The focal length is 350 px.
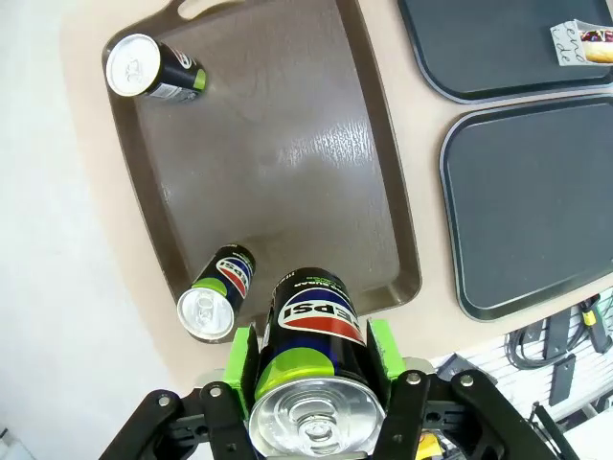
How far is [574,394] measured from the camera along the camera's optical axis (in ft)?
2.140

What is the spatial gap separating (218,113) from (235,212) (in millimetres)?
111

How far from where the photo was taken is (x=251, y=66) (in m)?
0.336

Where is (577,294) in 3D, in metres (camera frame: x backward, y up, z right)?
(-0.407, -0.092, 0.411)

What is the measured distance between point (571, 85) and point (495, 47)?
0.124 meters

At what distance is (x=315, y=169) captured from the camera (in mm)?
366

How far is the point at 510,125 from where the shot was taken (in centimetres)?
34.2

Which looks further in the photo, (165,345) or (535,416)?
(535,416)

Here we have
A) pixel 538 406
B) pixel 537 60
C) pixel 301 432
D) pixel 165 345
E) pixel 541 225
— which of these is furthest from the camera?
pixel 538 406

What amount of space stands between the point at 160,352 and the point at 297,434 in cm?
41.9

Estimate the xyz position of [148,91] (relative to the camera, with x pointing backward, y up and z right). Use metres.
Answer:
(-0.243, 0.114, -0.126)

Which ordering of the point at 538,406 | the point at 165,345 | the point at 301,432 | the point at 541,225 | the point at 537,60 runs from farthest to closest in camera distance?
the point at 538,406 > the point at 165,345 > the point at 541,225 > the point at 537,60 > the point at 301,432

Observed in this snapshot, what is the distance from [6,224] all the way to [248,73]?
0.453m

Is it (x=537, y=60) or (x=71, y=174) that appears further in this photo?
(x=71, y=174)

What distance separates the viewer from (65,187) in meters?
0.382

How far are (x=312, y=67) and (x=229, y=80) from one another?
0.090 meters

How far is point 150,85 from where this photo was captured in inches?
9.30

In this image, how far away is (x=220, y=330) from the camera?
0.292 meters

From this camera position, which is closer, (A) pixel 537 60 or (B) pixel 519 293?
(A) pixel 537 60

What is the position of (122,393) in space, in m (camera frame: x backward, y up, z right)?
(-0.496, -0.274, -0.317)

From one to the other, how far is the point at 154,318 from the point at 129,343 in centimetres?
7.5

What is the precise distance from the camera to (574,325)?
59.1 centimetres

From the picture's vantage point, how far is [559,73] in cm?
31.8
